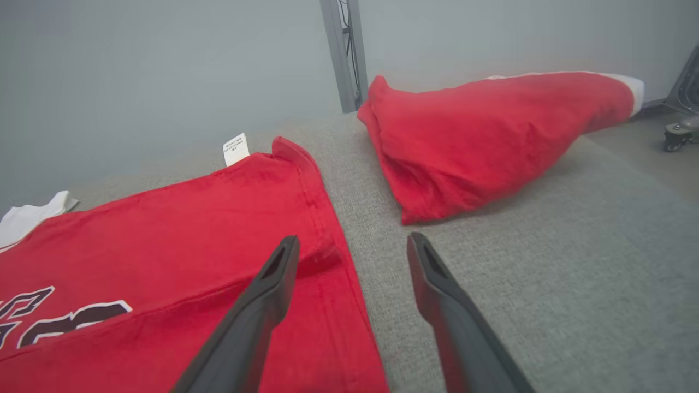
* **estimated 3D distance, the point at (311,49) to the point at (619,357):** 0.63 m
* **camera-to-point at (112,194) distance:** 0.30 m
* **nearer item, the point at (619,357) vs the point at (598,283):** the point at (619,357)
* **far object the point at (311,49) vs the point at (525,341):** the point at (311,49)
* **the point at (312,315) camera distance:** 0.15 m
